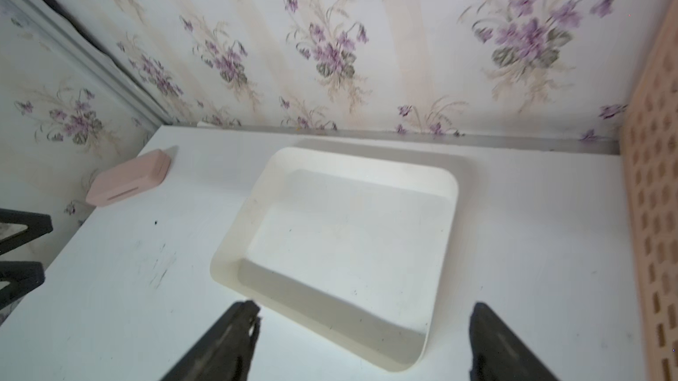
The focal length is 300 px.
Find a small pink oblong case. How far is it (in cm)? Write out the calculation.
Position in the image: (133, 177)
Edges: (86, 197), (170, 161)
Apparent size = √((170 − 86)² + (197 − 161)²) = 91 px
Physical size ≈ 17.1 cm
Depth = focal length × physical size / apparent size = 300 × 17.1 / 91 = 56.4 cm
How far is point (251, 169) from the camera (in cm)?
49.7
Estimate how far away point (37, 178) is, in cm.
55.0
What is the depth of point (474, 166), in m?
0.35
